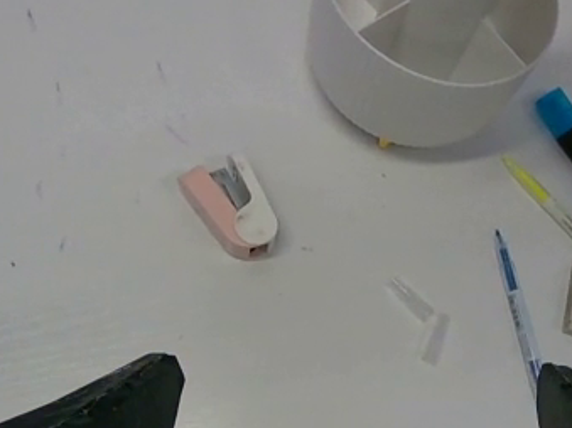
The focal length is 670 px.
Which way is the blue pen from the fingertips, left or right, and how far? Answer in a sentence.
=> That's 9.6 centimeters to the right.
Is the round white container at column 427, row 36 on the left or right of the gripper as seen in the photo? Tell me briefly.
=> Right, as far as I can tell.
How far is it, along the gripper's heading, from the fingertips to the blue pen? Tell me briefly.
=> 19.4 centimeters or so.
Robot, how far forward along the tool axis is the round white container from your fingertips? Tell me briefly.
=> 29.4 centimeters or so.
